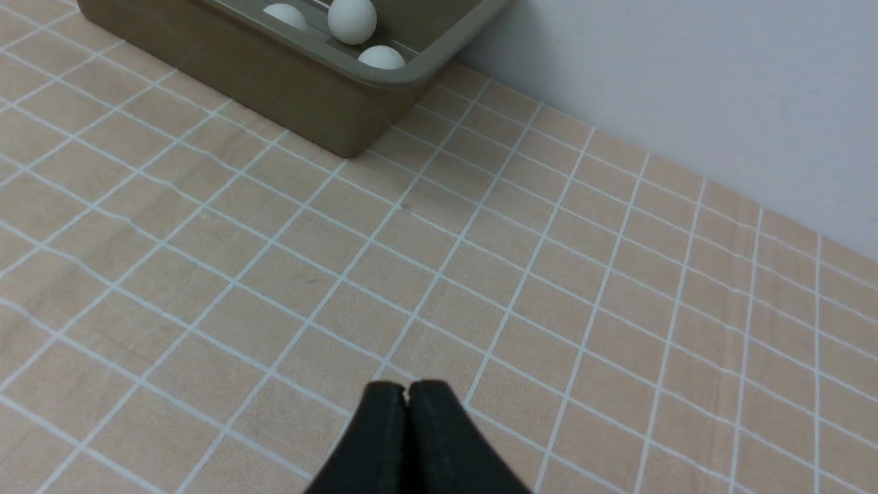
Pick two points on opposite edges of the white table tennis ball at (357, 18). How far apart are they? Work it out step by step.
Actual size ≈ 4.0 cm
Edge pixels: (327, 18), (376, 18)
Size in the image = 376 − 327 = 49 px
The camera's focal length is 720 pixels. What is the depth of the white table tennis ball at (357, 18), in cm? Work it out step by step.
Distance = focal length × actual size / size in the image = 720 × 4.0 / 49 = 58.8 cm
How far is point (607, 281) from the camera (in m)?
0.481
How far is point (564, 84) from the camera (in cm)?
61.1
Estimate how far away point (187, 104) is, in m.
0.504
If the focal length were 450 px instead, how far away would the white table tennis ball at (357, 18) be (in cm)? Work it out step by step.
Distance = focal length × actual size / size in the image = 450 × 4.0 / 49 = 36.7 cm
